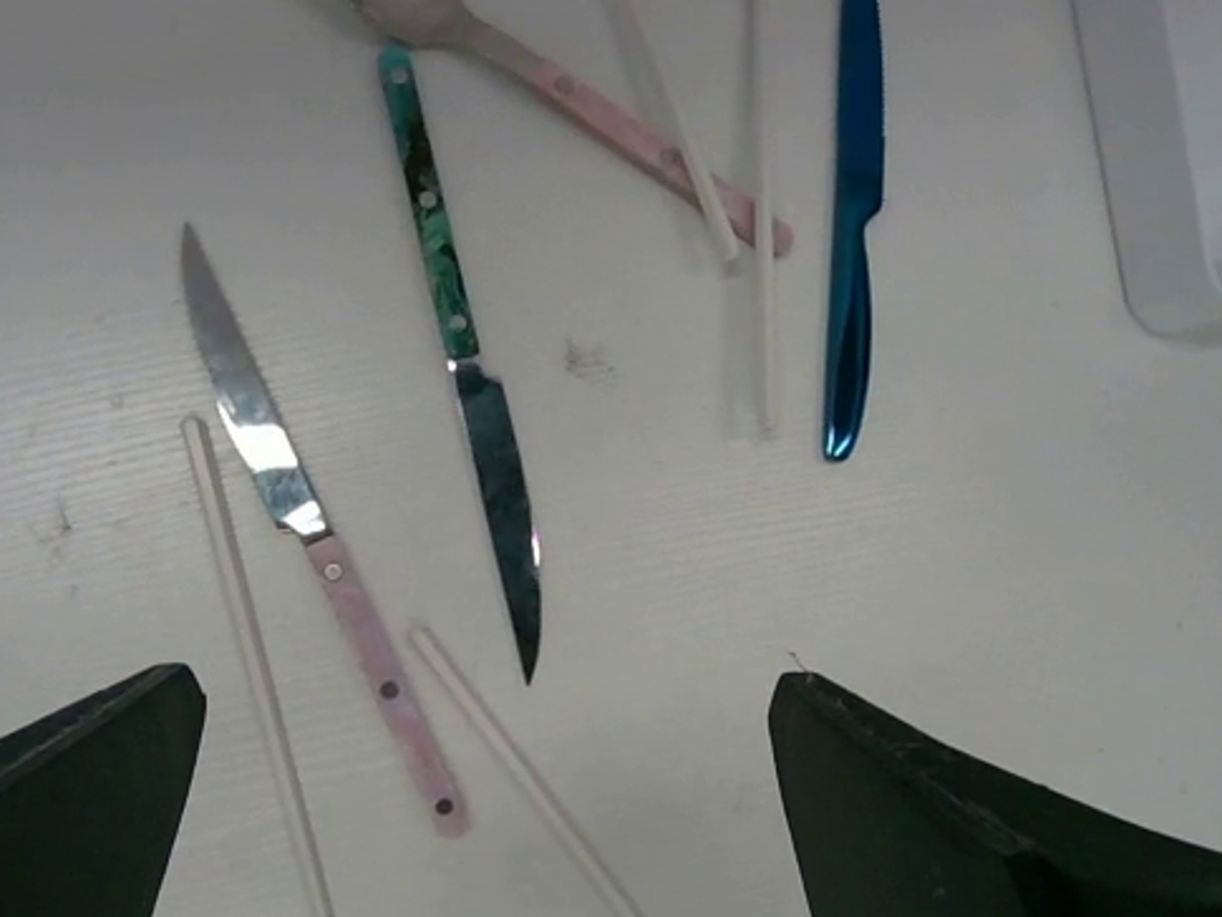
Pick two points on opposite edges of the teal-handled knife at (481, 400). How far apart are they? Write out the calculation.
Real span ~ 21.9 cm
Opposite edges: (394, 45), (538, 633)
Span in the image = sqrt((538 - 394)**2 + (633 - 45)**2) = 605 px
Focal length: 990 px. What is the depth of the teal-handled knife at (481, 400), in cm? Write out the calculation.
Distance from the camera = focal length * real span / span in the image = 990 * 21.9 / 605 = 35.8 cm
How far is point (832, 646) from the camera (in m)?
0.38
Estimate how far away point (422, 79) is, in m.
0.36
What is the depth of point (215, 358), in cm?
34.5
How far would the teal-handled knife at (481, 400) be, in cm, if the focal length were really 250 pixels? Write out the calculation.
Distance from the camera = focal length * real span / span in the image = 250 * 21.9 / 605 = 9.0 cm
